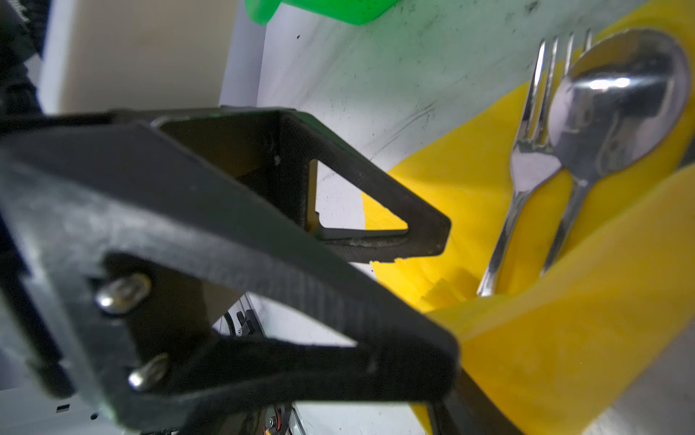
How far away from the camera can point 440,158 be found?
0.156m

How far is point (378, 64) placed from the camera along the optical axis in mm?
211

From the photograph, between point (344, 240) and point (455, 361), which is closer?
point (455, 361)

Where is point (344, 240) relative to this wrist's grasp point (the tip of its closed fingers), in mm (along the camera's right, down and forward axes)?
(2, -38, 17)

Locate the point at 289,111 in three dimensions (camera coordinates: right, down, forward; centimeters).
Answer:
(-2.3, -3.9, 10.4)

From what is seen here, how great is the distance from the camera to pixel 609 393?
0.300 ft

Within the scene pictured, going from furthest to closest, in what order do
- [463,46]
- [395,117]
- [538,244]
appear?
[395,117] > [463,46] > [538,244]

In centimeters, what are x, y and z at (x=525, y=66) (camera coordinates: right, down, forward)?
(9.2, -6.8, 12.3)

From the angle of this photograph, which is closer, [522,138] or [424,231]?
[424,231]

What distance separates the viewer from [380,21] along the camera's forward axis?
0.212 m

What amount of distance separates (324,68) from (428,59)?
156 mm

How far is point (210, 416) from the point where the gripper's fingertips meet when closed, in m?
0.048

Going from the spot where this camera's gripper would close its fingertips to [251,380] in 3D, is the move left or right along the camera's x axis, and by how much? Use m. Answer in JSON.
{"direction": "left", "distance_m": 0.019}

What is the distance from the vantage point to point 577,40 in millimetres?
107

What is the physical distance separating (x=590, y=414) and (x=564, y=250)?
59mm

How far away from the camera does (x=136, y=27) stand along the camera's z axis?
0.071m

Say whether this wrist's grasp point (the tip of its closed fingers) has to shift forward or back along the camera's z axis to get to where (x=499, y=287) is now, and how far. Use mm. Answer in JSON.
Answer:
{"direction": "forward", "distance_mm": 29}

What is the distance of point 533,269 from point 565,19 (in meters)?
0.108

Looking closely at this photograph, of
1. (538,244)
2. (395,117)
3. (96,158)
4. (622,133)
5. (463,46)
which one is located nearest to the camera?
(96,158)

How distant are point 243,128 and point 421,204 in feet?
0.228

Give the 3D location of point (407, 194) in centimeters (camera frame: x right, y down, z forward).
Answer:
(2.4, -0.6, 9.2)

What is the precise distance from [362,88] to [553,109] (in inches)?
6.22

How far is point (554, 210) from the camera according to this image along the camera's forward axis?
0.109m

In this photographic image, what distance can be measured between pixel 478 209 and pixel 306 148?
9.9 centimetres

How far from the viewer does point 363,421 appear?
198 mm

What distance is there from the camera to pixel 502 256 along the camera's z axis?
121 millimetres

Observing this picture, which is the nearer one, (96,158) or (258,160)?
(96,158)
